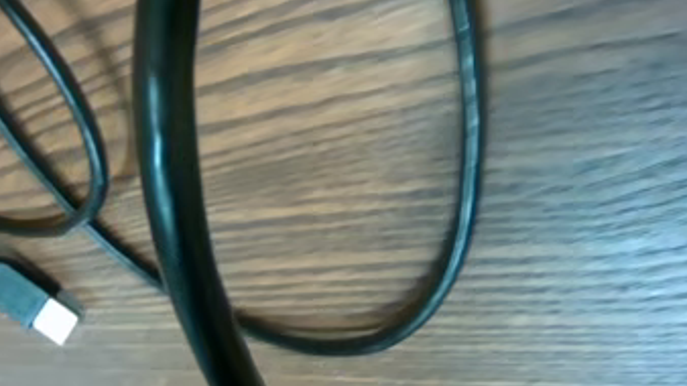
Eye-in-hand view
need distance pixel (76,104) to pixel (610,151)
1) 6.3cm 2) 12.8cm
2
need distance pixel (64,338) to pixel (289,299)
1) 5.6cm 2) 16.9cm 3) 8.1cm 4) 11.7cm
4
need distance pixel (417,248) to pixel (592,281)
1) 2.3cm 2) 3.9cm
2
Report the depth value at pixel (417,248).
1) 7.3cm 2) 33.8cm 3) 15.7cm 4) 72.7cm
3
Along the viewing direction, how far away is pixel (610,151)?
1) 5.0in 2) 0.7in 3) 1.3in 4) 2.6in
1
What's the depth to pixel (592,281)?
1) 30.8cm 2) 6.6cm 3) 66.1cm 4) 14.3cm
4
